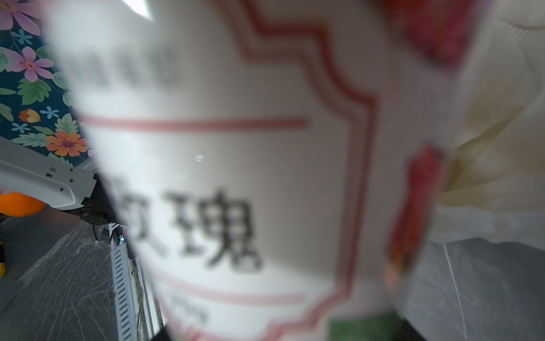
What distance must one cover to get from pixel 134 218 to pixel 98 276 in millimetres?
573

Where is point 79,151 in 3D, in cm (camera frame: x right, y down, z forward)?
(-66.6, -4.4, 62.7)

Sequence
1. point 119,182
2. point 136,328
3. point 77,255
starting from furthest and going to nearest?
point 77,255
point 136,328
point 119,182

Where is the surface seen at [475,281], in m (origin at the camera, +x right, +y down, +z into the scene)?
(0.307, 0.171, 0.302)

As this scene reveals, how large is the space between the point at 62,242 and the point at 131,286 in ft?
0.890

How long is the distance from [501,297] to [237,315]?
0.431 meters

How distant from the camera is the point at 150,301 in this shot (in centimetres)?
39.7

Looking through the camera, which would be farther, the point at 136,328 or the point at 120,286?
the point at 120,286

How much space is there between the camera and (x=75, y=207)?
365 millimetres

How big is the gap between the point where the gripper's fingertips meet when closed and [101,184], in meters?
0.536

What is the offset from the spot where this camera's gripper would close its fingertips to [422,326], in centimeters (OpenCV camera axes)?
(21.6, 18.0, 19.7)

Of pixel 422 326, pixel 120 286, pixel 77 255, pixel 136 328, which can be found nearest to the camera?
pixel 422 326

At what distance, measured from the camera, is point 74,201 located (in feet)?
1.171

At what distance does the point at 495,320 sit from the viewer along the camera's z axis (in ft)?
0.912

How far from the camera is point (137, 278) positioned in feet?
1.384

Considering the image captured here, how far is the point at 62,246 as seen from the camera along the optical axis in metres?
0.492

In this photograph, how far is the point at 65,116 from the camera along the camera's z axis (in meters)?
0.553

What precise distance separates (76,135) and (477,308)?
102.9 centimetres

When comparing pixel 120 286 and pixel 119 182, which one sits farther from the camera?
pixel 120 286

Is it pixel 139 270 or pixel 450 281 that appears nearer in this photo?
pixel 450 281

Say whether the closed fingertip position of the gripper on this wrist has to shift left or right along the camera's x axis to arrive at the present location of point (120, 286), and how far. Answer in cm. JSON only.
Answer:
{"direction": "left", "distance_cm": 35.3}

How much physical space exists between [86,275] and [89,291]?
0.040 m

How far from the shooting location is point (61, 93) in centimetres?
51.8

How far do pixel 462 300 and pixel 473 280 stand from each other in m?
0.035

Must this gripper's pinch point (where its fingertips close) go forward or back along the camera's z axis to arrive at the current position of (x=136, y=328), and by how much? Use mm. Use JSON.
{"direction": "forward", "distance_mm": 281}

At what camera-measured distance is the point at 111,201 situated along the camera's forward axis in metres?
0.460

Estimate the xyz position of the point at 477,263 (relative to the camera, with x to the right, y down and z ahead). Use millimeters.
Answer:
(321, 149, 311)
